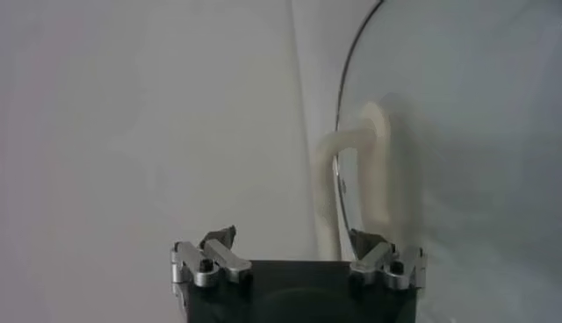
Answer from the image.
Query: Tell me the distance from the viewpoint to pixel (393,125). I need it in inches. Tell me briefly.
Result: The camera is separated from pixel (393,125) by 9.6 inches.
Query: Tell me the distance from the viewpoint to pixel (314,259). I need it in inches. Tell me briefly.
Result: The camera is separated from pixel (314,259) by 21.7 inches.
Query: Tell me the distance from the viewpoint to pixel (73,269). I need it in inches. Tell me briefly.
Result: The camera is separated from pixel (73,269) by 20.3 inches.
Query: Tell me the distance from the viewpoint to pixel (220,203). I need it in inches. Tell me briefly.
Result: The camera is separated from pixel (220,203) by 20.5 inches.
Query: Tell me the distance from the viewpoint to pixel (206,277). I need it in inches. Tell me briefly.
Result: The camera is separated from pixel (206,277) by 5.5 inches.
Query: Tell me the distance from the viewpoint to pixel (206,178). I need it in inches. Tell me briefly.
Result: The camera is separated from pixel (206,178) by 20.1 inches.
